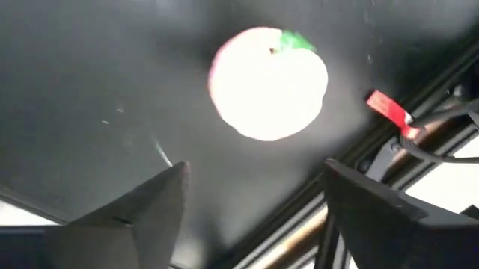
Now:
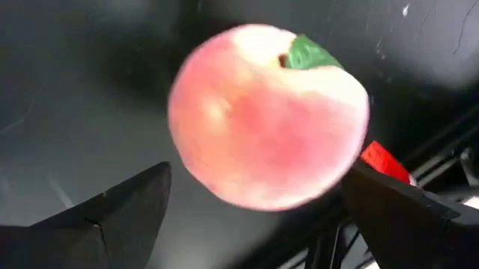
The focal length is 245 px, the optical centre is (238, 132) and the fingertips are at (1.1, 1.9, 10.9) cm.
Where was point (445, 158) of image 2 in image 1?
[442, 98]
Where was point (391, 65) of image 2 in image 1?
[381, 29]
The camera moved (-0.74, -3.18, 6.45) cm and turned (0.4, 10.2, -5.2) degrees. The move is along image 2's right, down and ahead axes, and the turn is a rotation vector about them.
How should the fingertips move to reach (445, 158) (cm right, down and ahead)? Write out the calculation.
Same point in image 1: (442, 98)
Lens distortion: small
With the camera's turn undone = (442, 98) rotated by (-0.4, -10.2, 5.2) degrees = (379, 118)
Parallax in x = 379 - 445 = -66 px
Pixels from centre = 379 - 238 = 141 px
Depth = (focal length · move right - pixels from centre · move ahead) / parallax = (245 · (-0.74) - 141 · 6.45) / (-66) = (-181.3 - 909.45) / (-66) = -1090.75 / (-66) = 16.5 cm
Right of the camera ≈ 14.2 cm
Down from the camera ≈ 1.8 cm
From the fingertips = (right, down, depth) - fingertips = (14.2, 1.8, 16.5) - (1.1, 1.9, 10.9) = (13.1, -0.1, 5.6) cm
If I closed now, would that point be between the fingertips? no
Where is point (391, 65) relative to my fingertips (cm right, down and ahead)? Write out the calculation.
Same point in image 1: (381, 29)
Lens distortion: small
With the camera's turn undone = (381, 29) rotated by (-0.4, -10.2, 5.2) degrees = (335, 50)
Parallax in x = 335 - 391 = -56 px
Pixels from centre = 335 - 238 = 97 px
Depth = (focal length · move right - pixels from centre · move ahead) / parallax = (245 · (-0.74) - 97 · 6.45) / (-56) = (-181.3 - 625.65) / (-56) = -806.95 / (-56) = 14.4 cm
Right of the camera ≈ 9.2 cm
Down from the camera ≈ -4.0 cm
From the fingertips = (right, down, depth) - fingertips = (9.2, -4.0, 14.4) - (1.1, 1.9, 10.9) = (8.1, -5.9, 3.5) cm
If I closed now, would that point be between the fingertips? no
